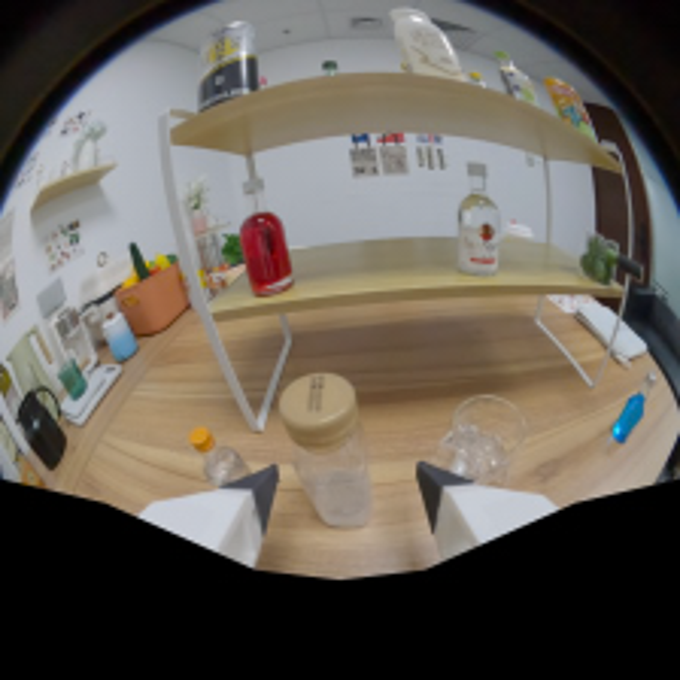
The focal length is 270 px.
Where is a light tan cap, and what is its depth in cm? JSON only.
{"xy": [317, 411], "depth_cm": 11.7}
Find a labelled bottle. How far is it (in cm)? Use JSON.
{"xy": [223, 465], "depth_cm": 18.1}
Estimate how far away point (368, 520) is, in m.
0.185
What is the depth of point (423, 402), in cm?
30.3
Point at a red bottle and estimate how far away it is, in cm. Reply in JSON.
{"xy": [262, 238], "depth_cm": 19.1}
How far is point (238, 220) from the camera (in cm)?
182.6
